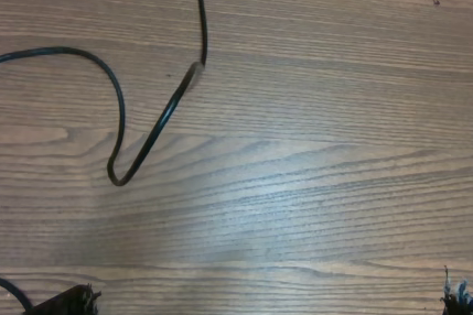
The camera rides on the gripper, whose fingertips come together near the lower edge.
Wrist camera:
The dark curve located at [52, 50] lies to the gripper's left.
For pointing at the dark curve located at [52, 50], the required shift in the wrist image is up.
